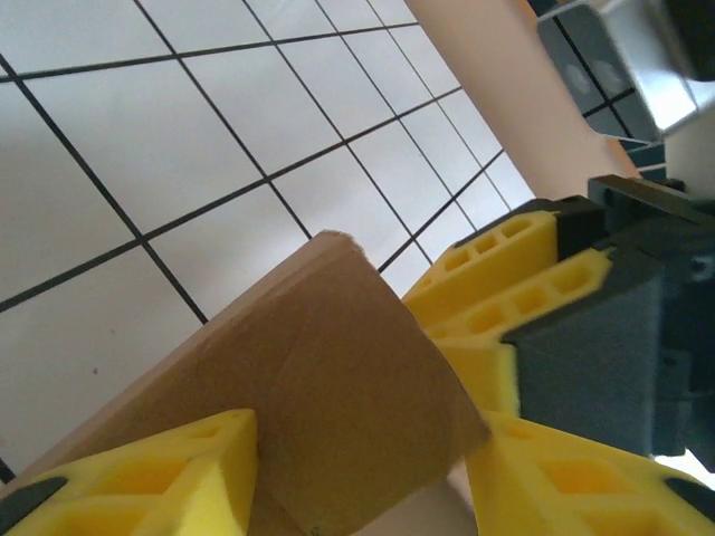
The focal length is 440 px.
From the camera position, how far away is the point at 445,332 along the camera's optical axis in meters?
0.128

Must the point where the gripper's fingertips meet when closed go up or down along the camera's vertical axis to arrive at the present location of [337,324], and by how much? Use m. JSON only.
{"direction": "up", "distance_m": 0.023}

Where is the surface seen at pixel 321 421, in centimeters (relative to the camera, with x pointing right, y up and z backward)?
(-0.7, -3.1, -8.9)

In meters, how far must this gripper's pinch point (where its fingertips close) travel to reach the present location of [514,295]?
0.058

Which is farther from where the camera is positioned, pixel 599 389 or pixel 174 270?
pixel 174 270

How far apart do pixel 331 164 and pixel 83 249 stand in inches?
7.65

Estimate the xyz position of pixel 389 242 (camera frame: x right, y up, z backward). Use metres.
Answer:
(0.028, 0.022, -0.360)

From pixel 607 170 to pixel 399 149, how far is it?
327 millimetres

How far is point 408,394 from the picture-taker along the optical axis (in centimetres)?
8.7

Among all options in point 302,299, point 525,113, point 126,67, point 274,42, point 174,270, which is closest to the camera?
point 302,299

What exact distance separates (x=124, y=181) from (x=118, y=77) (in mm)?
71

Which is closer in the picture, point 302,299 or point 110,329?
point 302,299

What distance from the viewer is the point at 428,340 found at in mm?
87

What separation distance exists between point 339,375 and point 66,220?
186 mm

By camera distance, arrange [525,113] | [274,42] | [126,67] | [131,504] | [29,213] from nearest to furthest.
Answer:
[131,504] < [29,213] < [126,67] < [274,42] < [525,113]

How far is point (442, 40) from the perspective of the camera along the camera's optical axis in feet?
1.989

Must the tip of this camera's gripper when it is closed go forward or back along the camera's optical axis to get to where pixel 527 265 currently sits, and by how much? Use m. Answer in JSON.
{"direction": "forward", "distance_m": 0.056}

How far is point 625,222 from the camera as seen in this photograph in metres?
0.140

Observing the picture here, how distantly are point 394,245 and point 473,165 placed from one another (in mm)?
209

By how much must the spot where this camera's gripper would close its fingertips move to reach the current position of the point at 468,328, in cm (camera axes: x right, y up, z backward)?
(3.0, 1.8, -2.9)

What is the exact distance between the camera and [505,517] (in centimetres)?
7.2

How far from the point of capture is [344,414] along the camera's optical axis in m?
0.089

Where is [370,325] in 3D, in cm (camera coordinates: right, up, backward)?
(0.3, -1.1, -8.8)

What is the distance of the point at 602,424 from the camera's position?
0.112 m

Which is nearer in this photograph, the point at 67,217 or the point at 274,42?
the point at 67,217

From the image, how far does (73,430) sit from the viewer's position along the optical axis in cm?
18.0

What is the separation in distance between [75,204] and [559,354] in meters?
0.222
